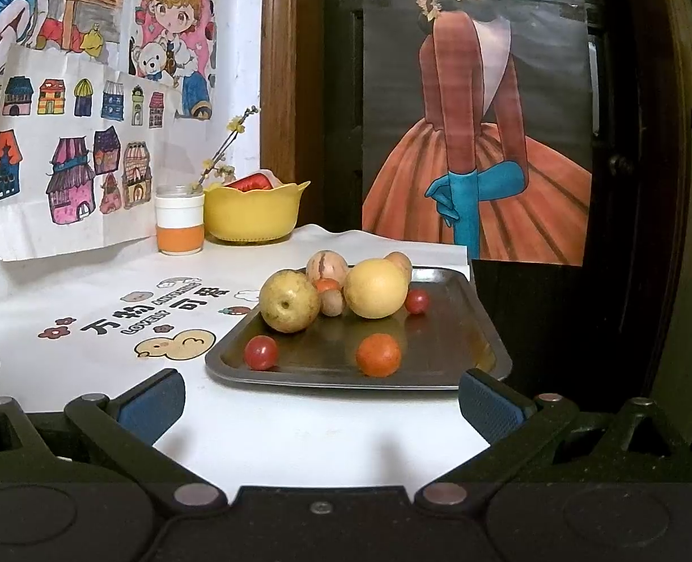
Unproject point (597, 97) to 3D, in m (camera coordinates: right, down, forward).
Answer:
(0.657, -0.465, 0.879)

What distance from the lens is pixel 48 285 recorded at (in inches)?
17.21

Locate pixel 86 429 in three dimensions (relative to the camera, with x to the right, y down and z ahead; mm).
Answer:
(-49, 29, 67)

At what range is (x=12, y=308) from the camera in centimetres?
35.8

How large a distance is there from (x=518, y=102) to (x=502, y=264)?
0.415 meters

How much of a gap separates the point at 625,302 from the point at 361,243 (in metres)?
0.781

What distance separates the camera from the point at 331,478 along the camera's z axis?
0.186 meters

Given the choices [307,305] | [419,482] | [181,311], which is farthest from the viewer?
[181,311]

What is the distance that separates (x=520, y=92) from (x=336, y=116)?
47.6 centimetres

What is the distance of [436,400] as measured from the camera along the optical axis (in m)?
0.255

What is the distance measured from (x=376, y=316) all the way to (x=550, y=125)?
0.843 meters

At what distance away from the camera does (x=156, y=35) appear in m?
0.568

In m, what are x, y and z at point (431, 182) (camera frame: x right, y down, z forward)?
(0.213, -0.244, 1.022)

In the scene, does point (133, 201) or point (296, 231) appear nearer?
point (133, 201)

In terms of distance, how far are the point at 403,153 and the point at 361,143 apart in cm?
10.8

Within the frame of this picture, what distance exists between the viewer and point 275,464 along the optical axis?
194 mm

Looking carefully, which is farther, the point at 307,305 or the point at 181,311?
the point at 181,311

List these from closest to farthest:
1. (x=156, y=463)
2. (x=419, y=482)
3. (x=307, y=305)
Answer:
1. (x=156, y=463)
2. (x=419, y=482)
3. (x=307, y=305)

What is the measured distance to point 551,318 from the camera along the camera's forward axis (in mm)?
1054

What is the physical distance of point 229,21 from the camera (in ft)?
2.526

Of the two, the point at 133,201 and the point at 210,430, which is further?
the point at 133,201

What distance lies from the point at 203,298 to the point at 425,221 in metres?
0.724

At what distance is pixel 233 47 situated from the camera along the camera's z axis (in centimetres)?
80.6
